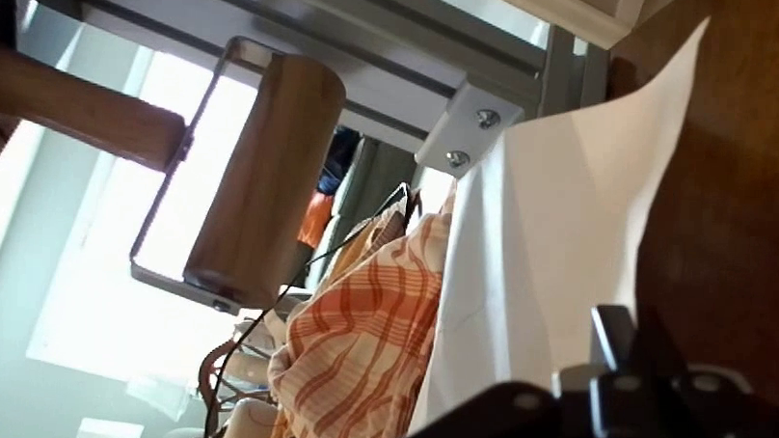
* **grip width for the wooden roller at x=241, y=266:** 3.6 centimetres
